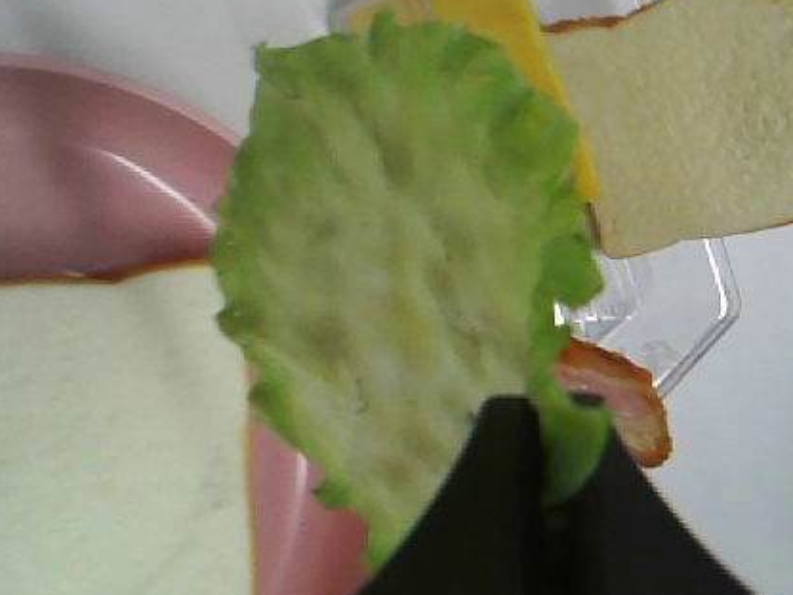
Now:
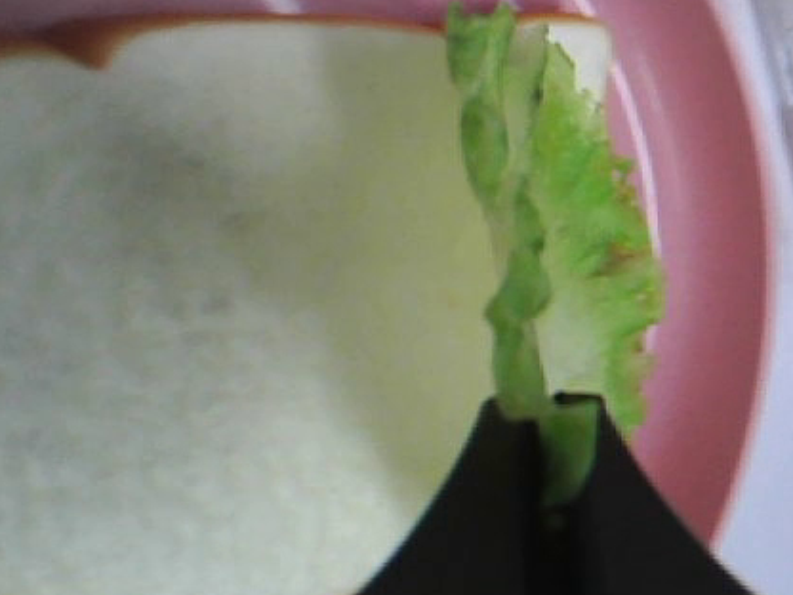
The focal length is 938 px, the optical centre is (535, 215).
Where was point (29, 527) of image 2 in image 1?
out of view
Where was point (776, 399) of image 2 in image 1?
hidden
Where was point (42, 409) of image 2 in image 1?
out of view
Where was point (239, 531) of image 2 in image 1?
out of view
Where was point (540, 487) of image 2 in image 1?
on the gripper
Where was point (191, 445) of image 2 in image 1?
out of view
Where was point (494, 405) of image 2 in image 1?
on the gripper
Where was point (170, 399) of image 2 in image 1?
out of view
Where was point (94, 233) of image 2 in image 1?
out of view
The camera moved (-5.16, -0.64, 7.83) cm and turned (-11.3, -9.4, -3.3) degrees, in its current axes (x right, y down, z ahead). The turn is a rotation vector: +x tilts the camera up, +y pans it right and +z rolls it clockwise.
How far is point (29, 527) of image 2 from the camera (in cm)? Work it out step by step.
Match in image 1: out of view, so can't triangulate
Estimated depth ≈ 13.1 cm
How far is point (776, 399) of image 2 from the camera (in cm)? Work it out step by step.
Match in image 1: hidden, so can't triangulate
Estimated depth ≈ 28.1 cm
